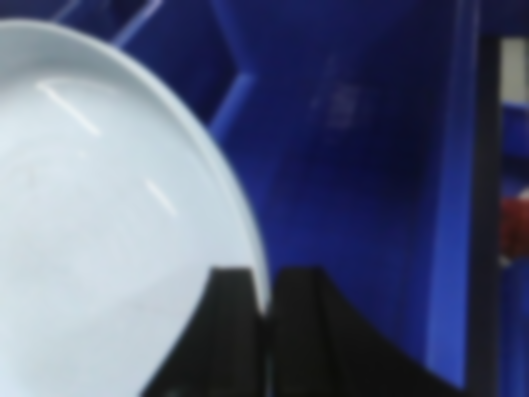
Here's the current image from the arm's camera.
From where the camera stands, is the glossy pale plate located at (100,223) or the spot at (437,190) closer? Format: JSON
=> {"result": "glossy pale plate located at (100,223)"}
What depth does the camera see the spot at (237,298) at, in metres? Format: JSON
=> {"result_m": 0.100}
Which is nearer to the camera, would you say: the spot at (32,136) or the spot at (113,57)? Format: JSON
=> {"result": "spot at (113,57)"}
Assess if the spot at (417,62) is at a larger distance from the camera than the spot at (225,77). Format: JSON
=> {"result": false}
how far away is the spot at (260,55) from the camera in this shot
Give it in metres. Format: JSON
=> {"result_m": 0.591}
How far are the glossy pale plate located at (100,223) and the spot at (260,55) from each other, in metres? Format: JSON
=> {"result_m": 0.486}
